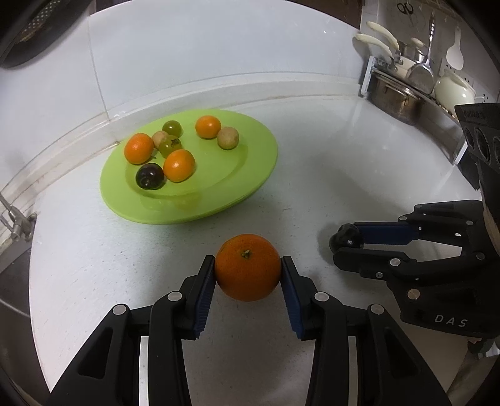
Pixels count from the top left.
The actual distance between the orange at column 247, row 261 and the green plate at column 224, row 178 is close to 11.4 cm.
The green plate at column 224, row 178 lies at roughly 19.2 cm from the camera.
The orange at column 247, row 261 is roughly 3.7 cm across.
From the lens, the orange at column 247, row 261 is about 9.8 cm away.
